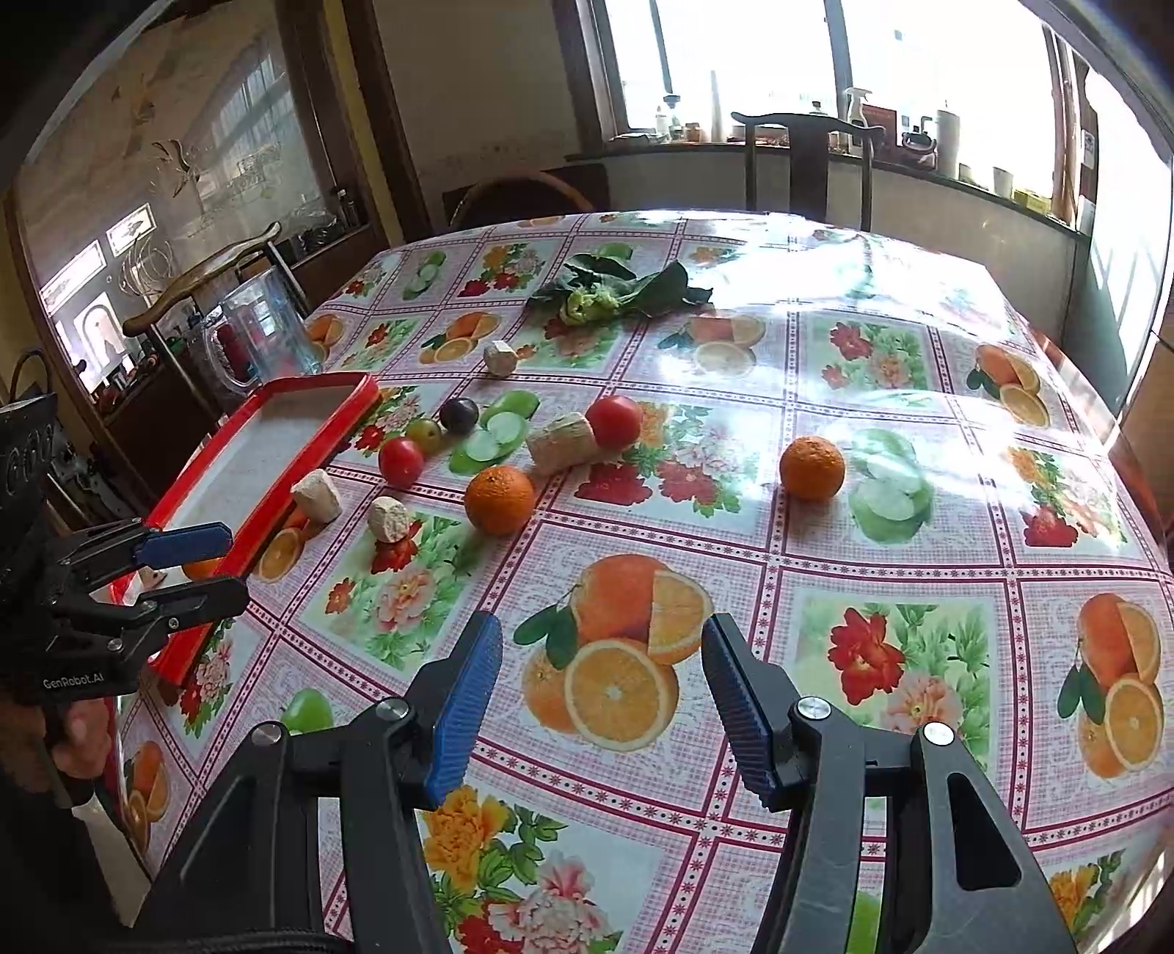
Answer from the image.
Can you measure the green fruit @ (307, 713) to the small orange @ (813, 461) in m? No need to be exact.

Roughly 0.28 meters

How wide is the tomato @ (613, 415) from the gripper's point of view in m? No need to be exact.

Roughly 0.03 meters

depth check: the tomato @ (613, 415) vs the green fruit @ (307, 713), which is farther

The tomato

